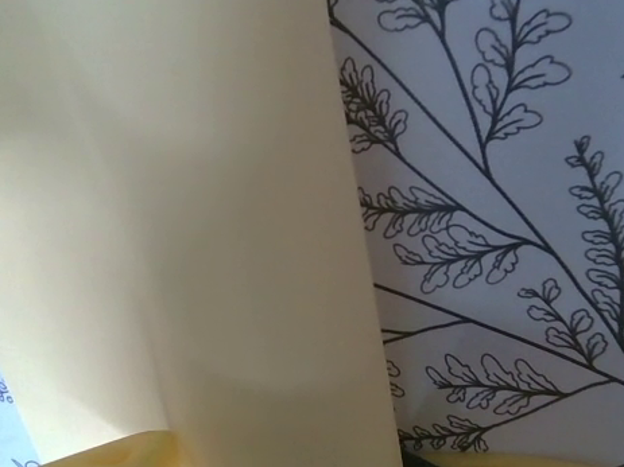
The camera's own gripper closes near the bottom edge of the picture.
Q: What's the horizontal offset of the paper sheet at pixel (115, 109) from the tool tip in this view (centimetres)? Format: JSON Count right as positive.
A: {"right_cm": -2.7}
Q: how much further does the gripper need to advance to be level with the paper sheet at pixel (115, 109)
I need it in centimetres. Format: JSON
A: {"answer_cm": 0.6}
